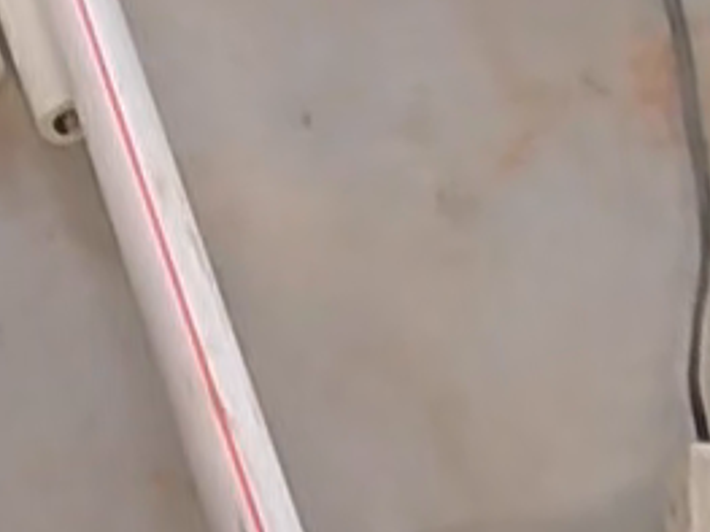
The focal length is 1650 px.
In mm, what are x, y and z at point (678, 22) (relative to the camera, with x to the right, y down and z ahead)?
(154, -116, 794)

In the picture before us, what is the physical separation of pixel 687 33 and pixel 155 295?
1.037 ft

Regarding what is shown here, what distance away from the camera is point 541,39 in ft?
2.550

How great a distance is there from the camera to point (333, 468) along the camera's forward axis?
676 mm

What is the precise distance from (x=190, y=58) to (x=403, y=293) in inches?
6.40

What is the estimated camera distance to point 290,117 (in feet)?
2.480

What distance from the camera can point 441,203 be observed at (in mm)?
728

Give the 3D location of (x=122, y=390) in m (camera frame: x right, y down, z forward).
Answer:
(-0.099, 0.053, 0.699)

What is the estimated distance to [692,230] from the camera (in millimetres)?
741

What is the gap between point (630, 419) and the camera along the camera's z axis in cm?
68.6

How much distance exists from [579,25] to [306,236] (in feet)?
0.562

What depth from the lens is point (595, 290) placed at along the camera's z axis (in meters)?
0.716

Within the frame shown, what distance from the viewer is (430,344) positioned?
2.303ft

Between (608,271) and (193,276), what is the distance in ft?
0.631

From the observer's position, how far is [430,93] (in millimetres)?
756

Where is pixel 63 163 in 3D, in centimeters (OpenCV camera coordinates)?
(-13.1, -4.6, 74.0)
